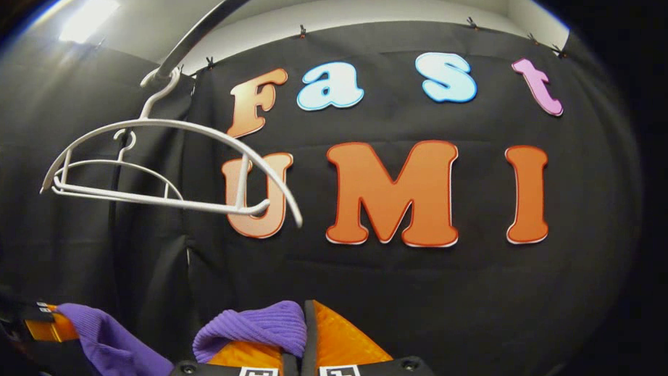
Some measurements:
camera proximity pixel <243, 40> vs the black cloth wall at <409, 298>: black cloth wall at <409, 298>
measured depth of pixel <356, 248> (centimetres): 70.8
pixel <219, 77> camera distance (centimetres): 113.3
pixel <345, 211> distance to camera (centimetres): 73.8
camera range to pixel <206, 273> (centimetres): 90.1
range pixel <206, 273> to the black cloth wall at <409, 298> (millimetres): 888
